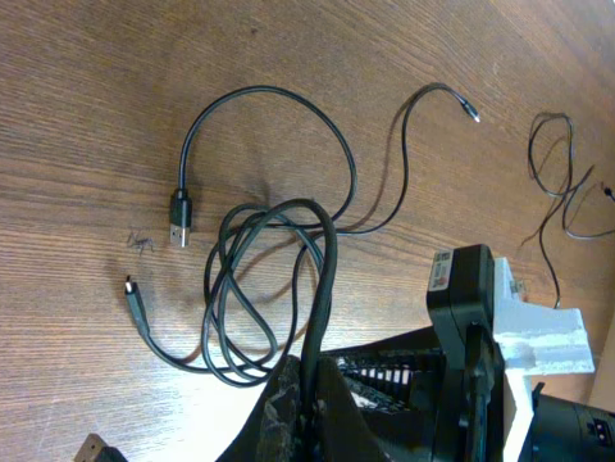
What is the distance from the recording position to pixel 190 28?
0.242m

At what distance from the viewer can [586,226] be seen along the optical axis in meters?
0.685

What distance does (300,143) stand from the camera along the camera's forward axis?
0.304 meters

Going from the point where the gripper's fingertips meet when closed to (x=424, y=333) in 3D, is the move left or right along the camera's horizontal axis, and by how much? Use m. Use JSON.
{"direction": "right", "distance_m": 0.064}

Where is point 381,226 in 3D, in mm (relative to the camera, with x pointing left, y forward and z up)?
(-66, 371, 4)

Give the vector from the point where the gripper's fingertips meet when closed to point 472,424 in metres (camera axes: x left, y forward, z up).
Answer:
(-0.066, 0.073, -0.045)

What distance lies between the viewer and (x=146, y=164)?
9.52 inches

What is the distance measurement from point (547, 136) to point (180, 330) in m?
0.518

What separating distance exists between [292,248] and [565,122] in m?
0.473

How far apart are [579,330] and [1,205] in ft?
0.842

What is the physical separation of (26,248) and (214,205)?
4.12 inches

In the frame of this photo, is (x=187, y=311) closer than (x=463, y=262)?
No

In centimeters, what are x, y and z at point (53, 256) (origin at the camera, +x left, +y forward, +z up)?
(13.5, 22.2, -1.3)

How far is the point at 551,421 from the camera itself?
7.28 inches

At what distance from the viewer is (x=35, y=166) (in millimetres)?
210

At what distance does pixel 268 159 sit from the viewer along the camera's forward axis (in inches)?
11.44

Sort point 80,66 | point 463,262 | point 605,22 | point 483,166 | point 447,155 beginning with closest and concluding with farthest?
point 463,262 → point 80,66 → point 447,155 → point 483,166 → point 605,22

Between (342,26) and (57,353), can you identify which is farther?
(342,26)

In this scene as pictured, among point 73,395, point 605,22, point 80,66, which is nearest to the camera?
point 80,66

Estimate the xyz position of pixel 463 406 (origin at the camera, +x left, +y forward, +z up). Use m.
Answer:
(-0.069, 0.181, -0.077)

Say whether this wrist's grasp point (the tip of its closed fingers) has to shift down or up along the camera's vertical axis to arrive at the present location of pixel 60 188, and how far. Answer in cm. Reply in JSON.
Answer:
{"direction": "up", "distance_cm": 5.6}

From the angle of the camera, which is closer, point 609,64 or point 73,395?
point 73,395

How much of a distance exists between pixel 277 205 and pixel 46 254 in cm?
14.0

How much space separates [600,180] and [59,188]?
784 mm

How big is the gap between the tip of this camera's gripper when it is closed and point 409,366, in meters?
0.151

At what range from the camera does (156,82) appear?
0.237 meters

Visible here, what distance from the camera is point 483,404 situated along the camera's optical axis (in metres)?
0.166
